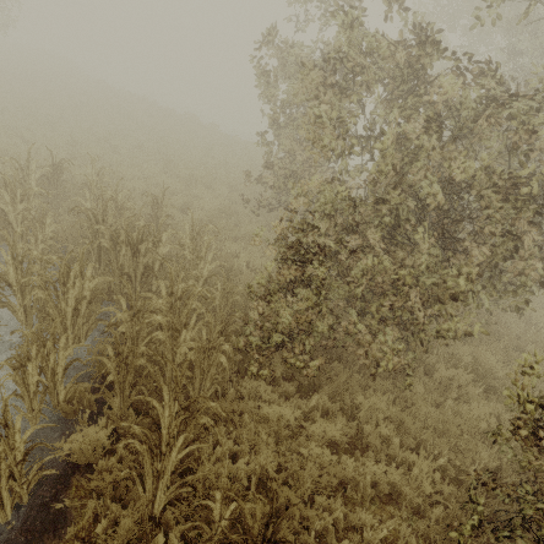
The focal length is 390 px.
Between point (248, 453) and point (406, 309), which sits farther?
point (406, 309)

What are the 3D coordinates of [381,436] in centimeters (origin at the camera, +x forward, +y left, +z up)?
(594, -154, -237)

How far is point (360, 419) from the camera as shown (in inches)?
233

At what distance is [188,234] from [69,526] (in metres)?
4.96

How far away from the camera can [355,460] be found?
223 inches

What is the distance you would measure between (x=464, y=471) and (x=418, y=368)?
77.5 inches

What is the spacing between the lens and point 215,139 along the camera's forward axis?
20.5 metres

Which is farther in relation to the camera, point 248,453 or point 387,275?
point 387,275

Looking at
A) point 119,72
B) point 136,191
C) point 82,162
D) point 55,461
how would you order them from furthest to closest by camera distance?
point 119,72 > point 82,162 > point 136,191 > point 55,461

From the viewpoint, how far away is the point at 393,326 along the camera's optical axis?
624cm

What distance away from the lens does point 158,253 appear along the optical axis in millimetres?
7102

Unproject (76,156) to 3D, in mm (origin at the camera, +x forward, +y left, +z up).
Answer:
(13070, 6944, 4117)

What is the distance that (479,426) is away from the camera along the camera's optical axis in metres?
6.33

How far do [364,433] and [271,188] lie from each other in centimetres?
655

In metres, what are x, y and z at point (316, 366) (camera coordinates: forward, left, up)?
(5.96, -0.63, -1.40)

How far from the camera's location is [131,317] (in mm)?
5242

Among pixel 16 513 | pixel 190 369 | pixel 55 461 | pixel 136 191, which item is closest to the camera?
pixel 16 513

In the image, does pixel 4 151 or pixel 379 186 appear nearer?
pixel 379 186

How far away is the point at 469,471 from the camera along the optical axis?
18.7ft

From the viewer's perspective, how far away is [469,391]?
697cm

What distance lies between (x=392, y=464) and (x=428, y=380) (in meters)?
2.16
